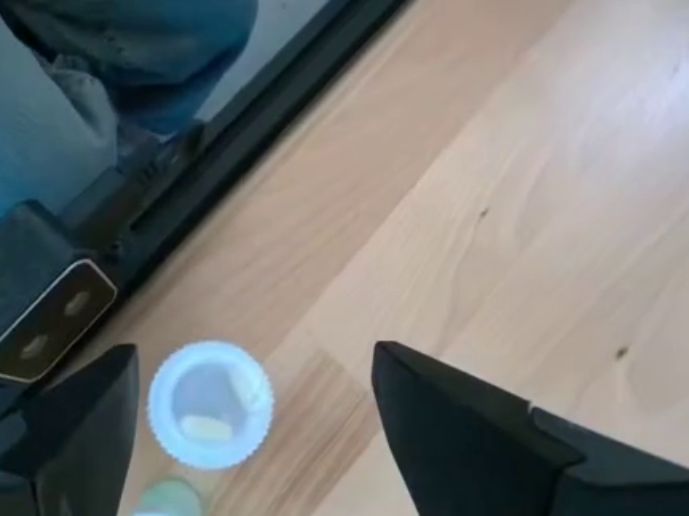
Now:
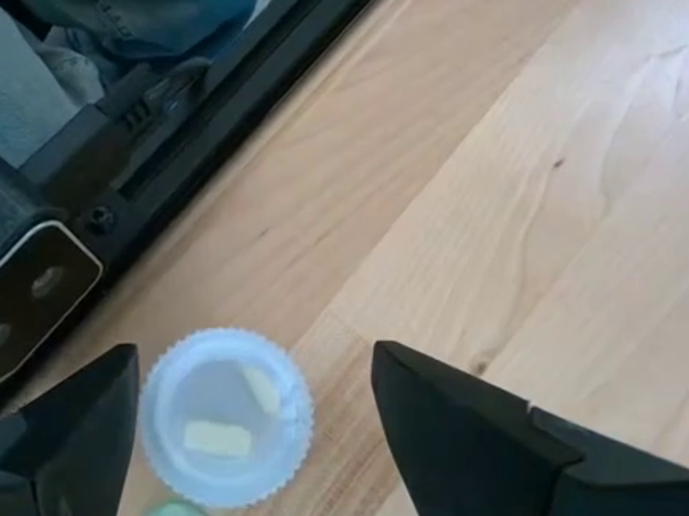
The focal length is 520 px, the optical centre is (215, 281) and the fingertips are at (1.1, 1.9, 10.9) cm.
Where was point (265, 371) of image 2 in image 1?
[244, 375]
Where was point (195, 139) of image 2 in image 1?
[193, 183]
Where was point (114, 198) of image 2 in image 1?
[126, 233]
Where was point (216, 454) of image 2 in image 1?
[205, 432]
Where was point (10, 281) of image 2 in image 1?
[51, 303]
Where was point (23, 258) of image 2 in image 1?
[62, 287]
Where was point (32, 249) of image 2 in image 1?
[69, 280]
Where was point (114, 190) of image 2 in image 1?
[127, 226]
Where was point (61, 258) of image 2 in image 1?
[88, 286]
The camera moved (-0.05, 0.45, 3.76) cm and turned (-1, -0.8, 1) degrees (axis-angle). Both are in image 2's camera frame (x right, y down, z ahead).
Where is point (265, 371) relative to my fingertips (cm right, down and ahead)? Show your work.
Same point in image 1: (244, 375)
Lens distortion: small, but the point shifts too little to triangulate reliably
Depth ≈ 9.3 cm
Right of the camera = (x − centre x) × depth / focal length = (265 − 215) × 9.3 / 520 = 0.9 cm
Down from the camera = (y − centre y) × depth / focal length = (371 − 281) × 9.3 / 520 = 1.6 cm
From the fingertips = (right, down, depth) − fingertips = (0.9, 1.6, 9.3) − (1.1, 1.9, 10.9) = (-0.2, -0.3, -1.6) cm
Between the fingers? yes
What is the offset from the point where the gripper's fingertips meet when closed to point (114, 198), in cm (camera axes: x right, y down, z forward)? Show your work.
Same point in image 1: (126, 233)
Lens distortion: small
Without the rotation = (126, 233) rotated by (1, 0.8, -1) degrees = (132, 225)
Shift in y = 225 − 198 = 27 px
Pixels from centre = 225 − 281 = -56 px
Depth = (focal length × move down − pixels from centre × move ahead) / shift = (520 × 0.45 − (-56) × 3.76) / 27 = (234 − (-210.56)) / 27 = 444.56 / 27 = 16.5 cm
Right of the camera = (x − centre x) × depth / focal length = (114 − 215) × 16.5 / 520 = -3.2 cm
Down from the camera = (y − centre y) × depth / focal length = (198 − 281) × 16.5 / 520 = -2.6 cm
From the fingertips = (right, down, depth) − fingertips = (-3.2, -2.6, 16.5) − (1.1, 1.9, 10.9) = (-4.3, -4.5, 5.6) cm
Between the fingers? no
